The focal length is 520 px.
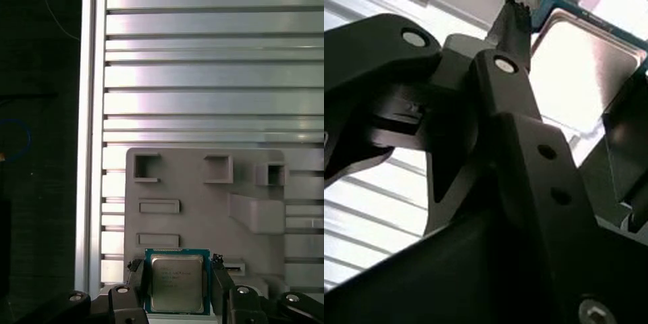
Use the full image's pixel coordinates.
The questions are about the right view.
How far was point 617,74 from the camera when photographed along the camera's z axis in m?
0.145

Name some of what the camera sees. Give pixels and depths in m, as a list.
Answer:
- cpu (582, 68): 0.144 m

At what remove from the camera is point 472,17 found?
381 millimetres

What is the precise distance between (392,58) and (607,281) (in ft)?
0.188

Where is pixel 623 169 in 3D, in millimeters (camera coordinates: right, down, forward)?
(38, 2, 141)

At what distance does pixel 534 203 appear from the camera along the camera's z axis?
3.11 inches

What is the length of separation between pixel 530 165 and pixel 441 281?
0.024 meters

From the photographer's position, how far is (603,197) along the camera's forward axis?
173.6 centimetres

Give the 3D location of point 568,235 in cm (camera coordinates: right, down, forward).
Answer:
(1.2, 1.1, 7.7)

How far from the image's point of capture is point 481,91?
103mm

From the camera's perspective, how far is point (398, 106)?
0.356 feet

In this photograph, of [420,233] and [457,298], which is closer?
[457,298]

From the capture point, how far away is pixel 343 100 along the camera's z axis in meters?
0.092

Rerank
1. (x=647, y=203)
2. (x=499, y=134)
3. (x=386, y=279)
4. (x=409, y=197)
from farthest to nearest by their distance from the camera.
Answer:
(x=409, y=197) → (x=647, y=203) → (x=499, y=134) → (x=386, y=279)

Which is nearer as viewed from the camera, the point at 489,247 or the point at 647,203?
the point at 489,247

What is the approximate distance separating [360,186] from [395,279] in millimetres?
445

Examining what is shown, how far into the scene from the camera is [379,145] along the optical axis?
112 mm
